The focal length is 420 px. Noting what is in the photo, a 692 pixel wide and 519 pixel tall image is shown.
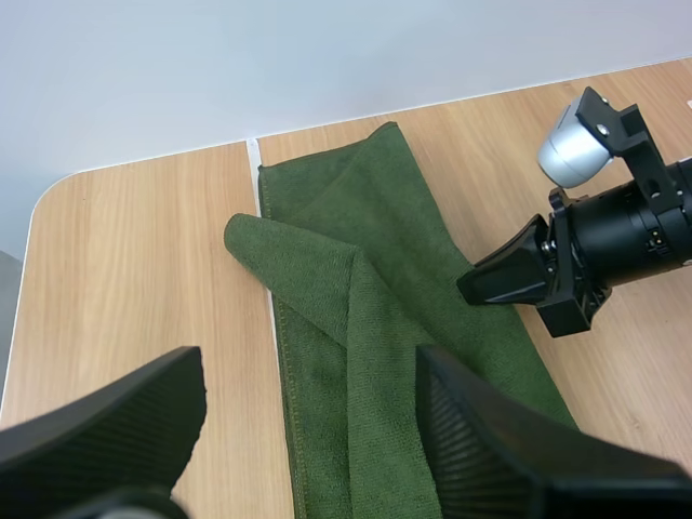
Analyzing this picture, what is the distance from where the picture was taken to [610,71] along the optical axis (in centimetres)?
44.4

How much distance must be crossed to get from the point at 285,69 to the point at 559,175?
25.1 cm

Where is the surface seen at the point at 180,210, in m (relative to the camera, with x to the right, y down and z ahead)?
(-0.163, -0.044, 0.393)

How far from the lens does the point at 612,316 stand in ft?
1.08

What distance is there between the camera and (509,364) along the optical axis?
30.5 cm

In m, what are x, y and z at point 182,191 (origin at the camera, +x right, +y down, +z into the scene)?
(-0.165, -0.062, 0.403)

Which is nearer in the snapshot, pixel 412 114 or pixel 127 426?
pixel 127 426

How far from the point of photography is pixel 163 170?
41.5cm

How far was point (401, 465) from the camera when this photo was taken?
0.28 meters

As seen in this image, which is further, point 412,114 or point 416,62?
point 412,114

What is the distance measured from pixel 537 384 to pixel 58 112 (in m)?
0.44

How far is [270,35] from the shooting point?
1.086ft

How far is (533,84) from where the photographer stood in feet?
1.45

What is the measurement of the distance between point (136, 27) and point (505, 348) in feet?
1.18

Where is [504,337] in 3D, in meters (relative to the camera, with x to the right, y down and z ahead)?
(0.112, 0.060, 0.312)

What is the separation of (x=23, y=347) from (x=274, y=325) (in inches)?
8.21

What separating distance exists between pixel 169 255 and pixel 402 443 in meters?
0.25

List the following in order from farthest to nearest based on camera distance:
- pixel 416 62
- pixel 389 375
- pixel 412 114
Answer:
pixel 412 114
pixel 416 62
pixel 389 375

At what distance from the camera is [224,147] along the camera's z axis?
1.392ft

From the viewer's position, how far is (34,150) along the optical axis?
1.259 feet

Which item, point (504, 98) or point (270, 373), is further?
point (504, 98)

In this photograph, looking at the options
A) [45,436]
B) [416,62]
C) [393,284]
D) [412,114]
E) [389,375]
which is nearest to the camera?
[45,436]

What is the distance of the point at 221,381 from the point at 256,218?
5.28 inches
